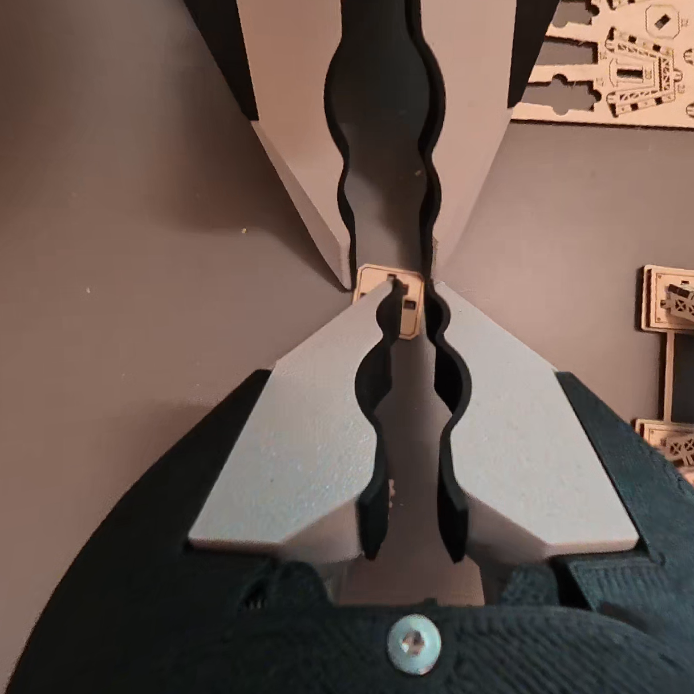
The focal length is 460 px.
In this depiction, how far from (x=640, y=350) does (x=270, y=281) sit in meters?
0.14

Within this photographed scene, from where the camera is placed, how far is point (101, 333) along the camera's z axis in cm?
17.9

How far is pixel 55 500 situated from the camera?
0.579 feet

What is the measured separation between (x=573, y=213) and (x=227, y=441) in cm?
15.4

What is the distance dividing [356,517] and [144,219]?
5.92 inches

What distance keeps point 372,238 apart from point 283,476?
117 mm

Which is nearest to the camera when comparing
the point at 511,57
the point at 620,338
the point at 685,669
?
the point at 685,669

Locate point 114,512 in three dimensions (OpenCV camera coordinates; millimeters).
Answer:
(-33, 24, 74)

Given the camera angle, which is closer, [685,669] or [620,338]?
[685,669]

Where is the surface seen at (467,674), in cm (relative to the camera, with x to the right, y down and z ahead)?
(1.3, 3.4, 4.8)

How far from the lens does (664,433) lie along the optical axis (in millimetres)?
154

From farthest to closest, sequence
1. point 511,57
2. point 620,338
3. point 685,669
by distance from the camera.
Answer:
1. point 620,338
2. point 511,57
3. point 685,669

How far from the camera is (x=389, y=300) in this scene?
119 mm

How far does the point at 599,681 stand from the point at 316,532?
0.04 meters

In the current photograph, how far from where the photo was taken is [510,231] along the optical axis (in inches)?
6.64

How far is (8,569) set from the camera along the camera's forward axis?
0.579 ft

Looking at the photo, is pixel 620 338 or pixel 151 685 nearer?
pixel 151 685

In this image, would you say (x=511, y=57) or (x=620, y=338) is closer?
(x=511, y=57)

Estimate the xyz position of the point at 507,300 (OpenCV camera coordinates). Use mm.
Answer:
(62, -18, 168)

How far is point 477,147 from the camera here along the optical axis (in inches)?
5.05

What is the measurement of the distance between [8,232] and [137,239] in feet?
0.15

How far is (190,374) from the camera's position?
0.576 ft

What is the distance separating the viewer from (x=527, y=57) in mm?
113
